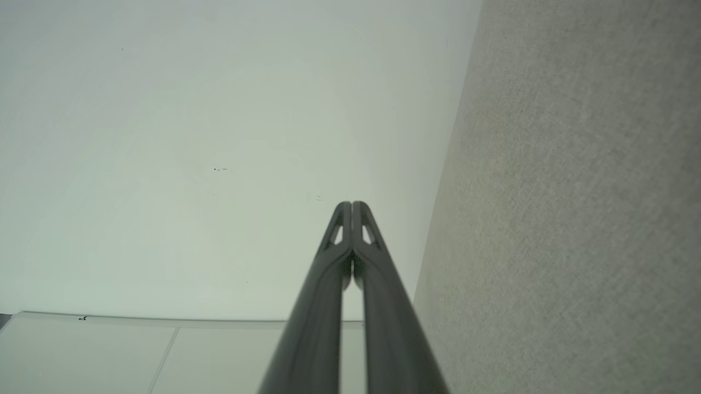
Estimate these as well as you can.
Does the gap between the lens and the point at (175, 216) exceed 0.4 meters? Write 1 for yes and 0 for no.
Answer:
1
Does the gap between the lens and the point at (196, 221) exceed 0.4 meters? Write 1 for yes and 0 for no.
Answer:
1
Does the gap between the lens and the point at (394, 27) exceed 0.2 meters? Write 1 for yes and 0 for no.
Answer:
1
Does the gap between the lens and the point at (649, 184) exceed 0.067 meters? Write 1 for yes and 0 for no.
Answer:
1
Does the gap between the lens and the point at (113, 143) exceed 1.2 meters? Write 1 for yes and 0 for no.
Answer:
0
